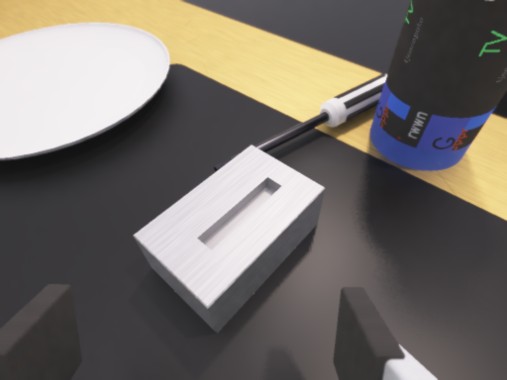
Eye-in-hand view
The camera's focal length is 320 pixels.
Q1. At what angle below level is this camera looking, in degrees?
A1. 50 deg

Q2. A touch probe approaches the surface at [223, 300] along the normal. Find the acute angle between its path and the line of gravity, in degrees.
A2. 89 deg

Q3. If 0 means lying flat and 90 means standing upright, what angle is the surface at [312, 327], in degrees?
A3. 0 deg

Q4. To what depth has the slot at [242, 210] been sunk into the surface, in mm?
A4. 6 mm

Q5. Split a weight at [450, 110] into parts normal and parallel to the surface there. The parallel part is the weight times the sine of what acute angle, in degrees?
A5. 90 deg

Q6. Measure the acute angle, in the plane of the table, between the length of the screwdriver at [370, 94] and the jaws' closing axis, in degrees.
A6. 35 deg

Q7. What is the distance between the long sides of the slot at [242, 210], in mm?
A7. 8 mm

